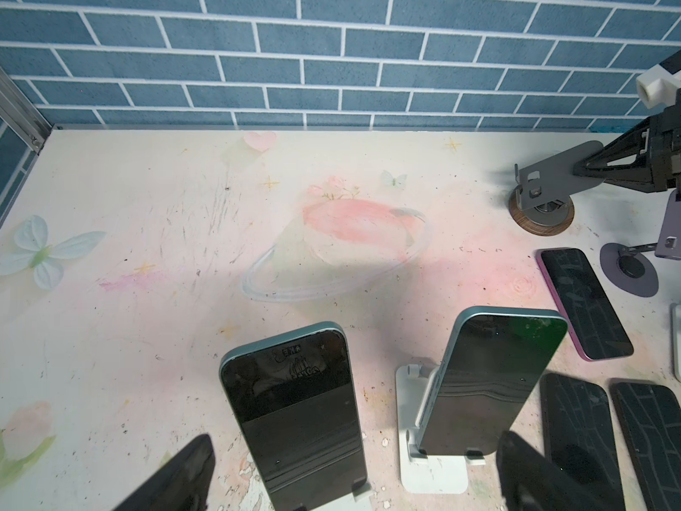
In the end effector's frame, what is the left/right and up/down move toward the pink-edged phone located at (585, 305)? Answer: The alignment correction needed for the pink-edged phone located at (585, 305) in the tool frame is 31.2 centimeters to the right and 11.1 centimeters down.
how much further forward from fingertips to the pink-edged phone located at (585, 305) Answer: It's 25.9 centimeters.
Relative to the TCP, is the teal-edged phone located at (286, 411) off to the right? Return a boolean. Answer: false
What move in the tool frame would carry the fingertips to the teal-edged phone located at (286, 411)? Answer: Go 3.8 centimeters to the left, 5.7 centimeters down and 6.1 centimeters forward.
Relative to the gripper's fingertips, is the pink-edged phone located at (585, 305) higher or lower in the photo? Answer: In the photo, the pink-edged phone located at (585, 305) appears higher than the gripper's fingertips.
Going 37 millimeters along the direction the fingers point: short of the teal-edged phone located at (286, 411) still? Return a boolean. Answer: true
